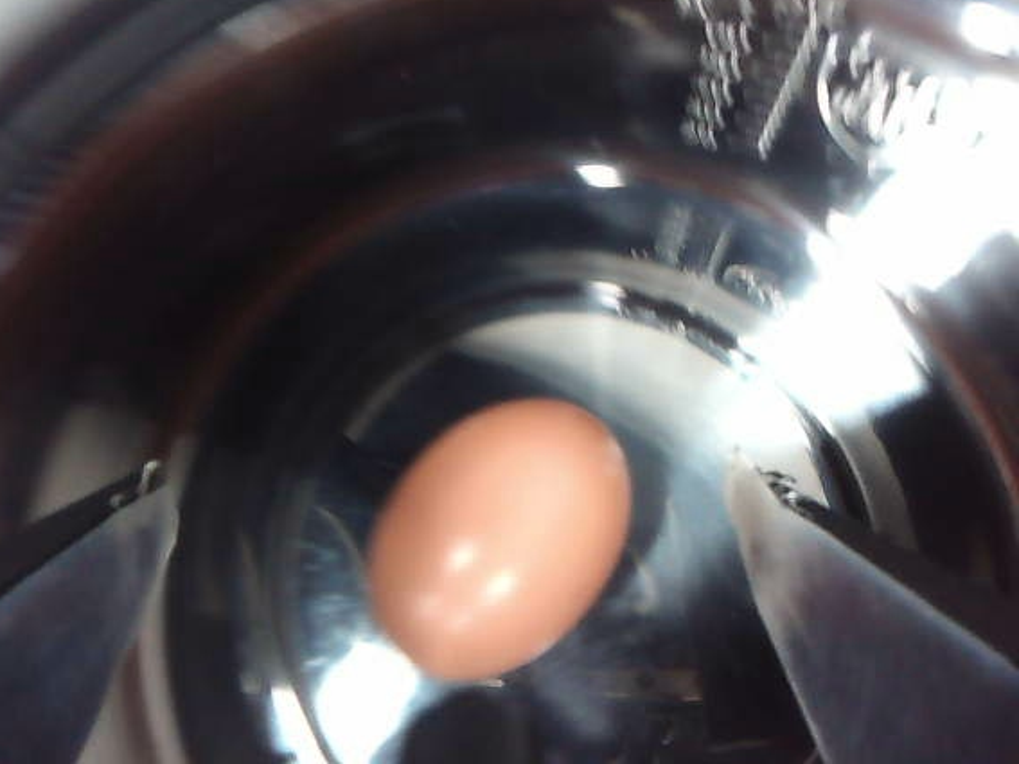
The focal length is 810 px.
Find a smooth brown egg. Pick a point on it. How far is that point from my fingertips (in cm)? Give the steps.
Where the fingertips would meet: pixel (457, 486), depth: about 13.4 cm
Smooth brown egg: pixel (498, 534), depth: about 14.0 cm
Ahead = object depth - fingertip depth = 14.0 - 13.4 = 0.6 cm
Right of the fingertips: about 0.7 cm
Down from the fingertips: about 1.0 cm
Total distance = sqrt(ahead^2 + right^2 + down^2) = sqrt(0.6^2 + 0.7^2 + 1.0^2) = 1.4 cm
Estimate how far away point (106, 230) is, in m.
0.15
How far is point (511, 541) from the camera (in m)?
0.14
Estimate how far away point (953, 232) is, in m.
0.14
